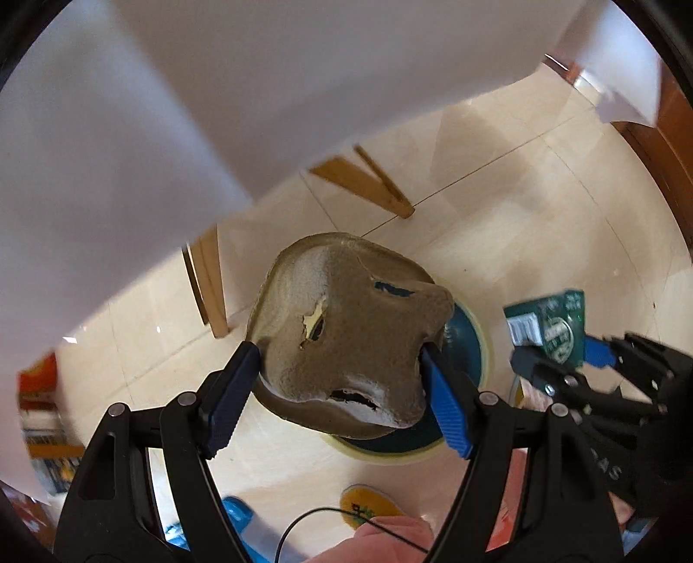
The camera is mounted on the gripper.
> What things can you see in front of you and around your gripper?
A torn brown piece in your gripper, a round bin-like container, a small green packet in another gripper, a white sheet, furniture legs and someone's foot in a yellow slipper.
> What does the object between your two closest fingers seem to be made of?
Moulded paper pulp or cardboard
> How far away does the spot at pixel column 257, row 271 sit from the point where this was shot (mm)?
590
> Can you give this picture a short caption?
Gripper holding torn packaging above a bin
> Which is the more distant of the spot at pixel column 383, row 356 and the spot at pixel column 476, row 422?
spot at pixel column 383, row 356
